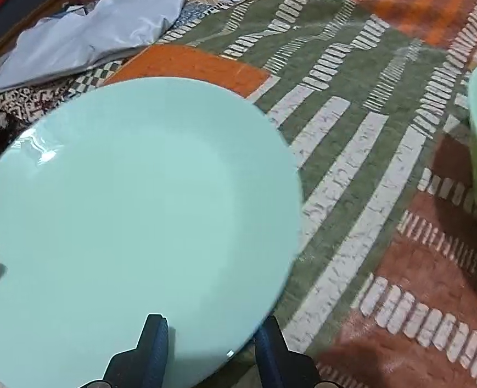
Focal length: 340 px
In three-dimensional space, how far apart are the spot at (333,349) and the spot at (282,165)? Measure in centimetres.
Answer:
8.1cm
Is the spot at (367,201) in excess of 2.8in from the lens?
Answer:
Yes
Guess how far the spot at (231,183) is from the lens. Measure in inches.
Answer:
6.2in
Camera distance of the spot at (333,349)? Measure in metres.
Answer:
0.108m
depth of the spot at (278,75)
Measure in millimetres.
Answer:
203mm
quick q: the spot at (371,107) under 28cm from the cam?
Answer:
Yes
